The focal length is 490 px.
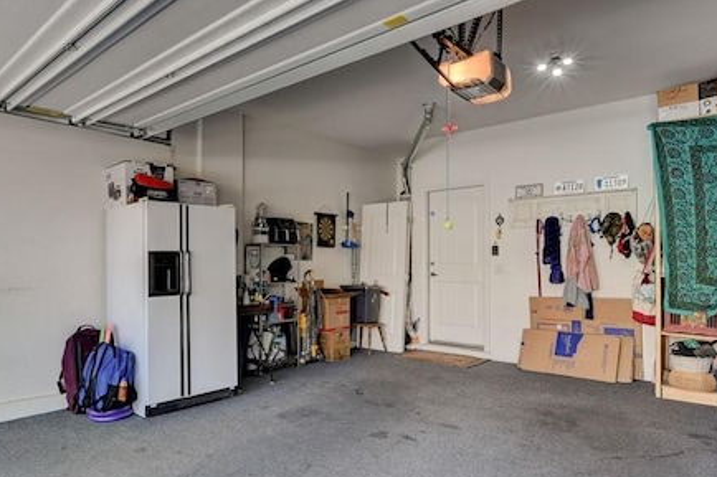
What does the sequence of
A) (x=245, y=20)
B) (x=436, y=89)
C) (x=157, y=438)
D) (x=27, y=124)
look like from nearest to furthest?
1. (x=245, y=20)
2. (x=157, y=438)
3. (x=27, y=124)
4. (x=436, y=89)

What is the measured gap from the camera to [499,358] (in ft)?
21.2

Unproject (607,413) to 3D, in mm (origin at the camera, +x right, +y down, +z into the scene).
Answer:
(2086, 1505, 4305)

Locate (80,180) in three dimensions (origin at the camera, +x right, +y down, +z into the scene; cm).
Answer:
(-256, -53, 424)

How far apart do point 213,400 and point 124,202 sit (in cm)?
199

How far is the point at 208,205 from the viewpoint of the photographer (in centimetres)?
470

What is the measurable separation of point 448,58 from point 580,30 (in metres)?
1.12

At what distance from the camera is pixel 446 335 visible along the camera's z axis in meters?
7.06

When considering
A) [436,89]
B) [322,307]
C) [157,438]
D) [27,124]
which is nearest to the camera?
[157,438]

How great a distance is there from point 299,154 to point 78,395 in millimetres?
3959

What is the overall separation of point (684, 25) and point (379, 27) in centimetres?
258

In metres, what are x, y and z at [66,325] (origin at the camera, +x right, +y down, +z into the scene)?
(-2.63, 0.78, 4.04)

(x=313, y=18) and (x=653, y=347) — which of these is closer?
(x=313, y=18)

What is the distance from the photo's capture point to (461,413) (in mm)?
4178

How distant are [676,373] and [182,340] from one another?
4.62 metres

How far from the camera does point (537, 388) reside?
16.7ft

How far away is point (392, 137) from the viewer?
6842 mm

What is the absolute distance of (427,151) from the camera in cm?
748

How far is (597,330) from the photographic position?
5808 millimetres

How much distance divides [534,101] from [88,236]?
16.0ft

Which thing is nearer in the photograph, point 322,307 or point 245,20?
point 245,20

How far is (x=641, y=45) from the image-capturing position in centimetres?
434
